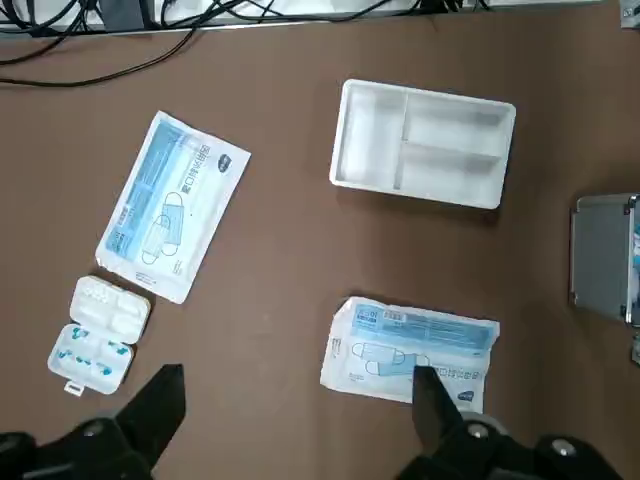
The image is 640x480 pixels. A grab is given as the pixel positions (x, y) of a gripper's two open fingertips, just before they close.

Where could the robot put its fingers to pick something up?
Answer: [[429, 83], [431, 124]]

